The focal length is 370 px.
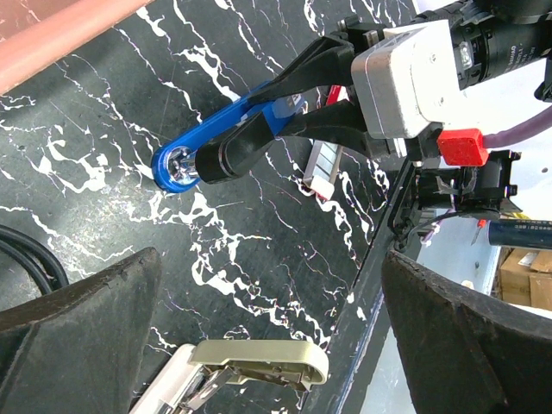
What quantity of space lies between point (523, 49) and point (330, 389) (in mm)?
390

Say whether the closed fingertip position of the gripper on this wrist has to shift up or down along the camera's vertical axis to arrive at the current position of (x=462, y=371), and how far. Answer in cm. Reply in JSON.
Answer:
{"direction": "down", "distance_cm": 1.8}

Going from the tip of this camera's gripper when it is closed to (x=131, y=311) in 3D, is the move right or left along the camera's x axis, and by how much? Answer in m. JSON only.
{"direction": "left", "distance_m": 0.044}

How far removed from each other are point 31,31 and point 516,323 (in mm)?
151

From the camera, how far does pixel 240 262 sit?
0.33 meters

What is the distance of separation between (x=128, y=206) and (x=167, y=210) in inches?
1.22

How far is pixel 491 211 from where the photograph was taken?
0.49m

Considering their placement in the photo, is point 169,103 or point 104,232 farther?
point 169,103

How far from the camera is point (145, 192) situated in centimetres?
26.6

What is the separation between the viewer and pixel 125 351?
0.11m

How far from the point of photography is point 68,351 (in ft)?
0.27

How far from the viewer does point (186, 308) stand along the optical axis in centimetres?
29.2

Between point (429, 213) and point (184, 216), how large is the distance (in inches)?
17.30

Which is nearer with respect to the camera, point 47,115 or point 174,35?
point 47,115

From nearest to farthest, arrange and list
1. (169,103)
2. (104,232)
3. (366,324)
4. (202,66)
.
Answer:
(104,232)
(169,103)
(202,66)
(366,324)

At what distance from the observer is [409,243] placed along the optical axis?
0.58 meters

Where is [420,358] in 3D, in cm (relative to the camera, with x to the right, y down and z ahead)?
(4.2, 4.5, 10.9)

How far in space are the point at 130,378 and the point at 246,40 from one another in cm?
29.5

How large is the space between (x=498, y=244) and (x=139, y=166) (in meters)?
0.92

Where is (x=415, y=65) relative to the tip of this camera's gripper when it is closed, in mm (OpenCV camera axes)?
(63, -81, 13)

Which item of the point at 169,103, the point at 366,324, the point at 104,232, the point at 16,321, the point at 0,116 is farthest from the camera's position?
the point at 366,324

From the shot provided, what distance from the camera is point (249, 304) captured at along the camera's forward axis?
1.120 ft

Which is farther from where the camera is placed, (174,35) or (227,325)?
(227,325)

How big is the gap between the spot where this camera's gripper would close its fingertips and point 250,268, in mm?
197

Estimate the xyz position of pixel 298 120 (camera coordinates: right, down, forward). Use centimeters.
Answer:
(1.8, -7.0, 30.1)

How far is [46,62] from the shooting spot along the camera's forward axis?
123 mm

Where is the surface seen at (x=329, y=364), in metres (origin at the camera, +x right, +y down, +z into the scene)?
(0.065, 0.189, 0.444)
